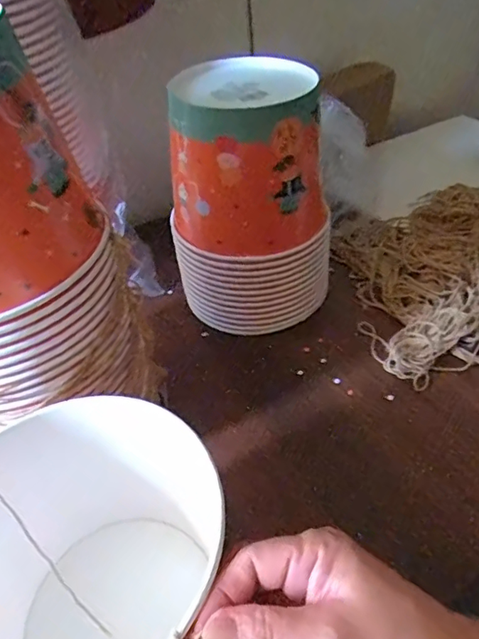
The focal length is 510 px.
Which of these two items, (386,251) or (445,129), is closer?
(386,251)

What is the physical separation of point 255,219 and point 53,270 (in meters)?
0.204

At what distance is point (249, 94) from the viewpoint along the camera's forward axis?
450mm

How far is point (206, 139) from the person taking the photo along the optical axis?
1.379ft

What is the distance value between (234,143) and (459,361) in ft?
0.971

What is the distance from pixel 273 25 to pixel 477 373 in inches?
27.75

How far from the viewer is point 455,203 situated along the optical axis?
633mm

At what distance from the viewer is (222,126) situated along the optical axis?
40.9cm

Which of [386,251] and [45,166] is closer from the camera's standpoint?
[45,166]

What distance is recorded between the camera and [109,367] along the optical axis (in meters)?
0.373

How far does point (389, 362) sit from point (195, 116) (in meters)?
0.290

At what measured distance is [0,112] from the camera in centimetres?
25.5

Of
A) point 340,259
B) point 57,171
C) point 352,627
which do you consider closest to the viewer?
point 352,627

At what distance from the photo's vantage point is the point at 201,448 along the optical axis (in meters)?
0.289

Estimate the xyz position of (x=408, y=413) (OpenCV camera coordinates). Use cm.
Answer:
(15.5, 8.5, 46.2)

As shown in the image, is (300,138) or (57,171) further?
(300,138)

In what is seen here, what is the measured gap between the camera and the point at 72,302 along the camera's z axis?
32.7 cm

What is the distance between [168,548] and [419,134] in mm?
793

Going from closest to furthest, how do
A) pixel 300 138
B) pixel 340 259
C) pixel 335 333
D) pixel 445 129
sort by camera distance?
pixel 300 138
pixel 335 333
pixel 340 259
pixel 445 129

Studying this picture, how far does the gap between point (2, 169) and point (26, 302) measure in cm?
7.8

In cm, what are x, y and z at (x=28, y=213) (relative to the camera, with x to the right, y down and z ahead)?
(-11.8, -5.9, 28.4)

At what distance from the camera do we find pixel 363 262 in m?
0.603

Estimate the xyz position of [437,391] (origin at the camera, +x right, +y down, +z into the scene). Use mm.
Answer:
(184, 67, 472)
